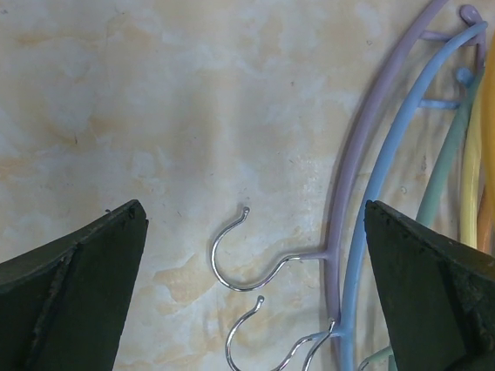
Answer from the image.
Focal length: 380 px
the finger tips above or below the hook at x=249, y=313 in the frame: above
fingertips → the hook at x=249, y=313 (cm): 11.8
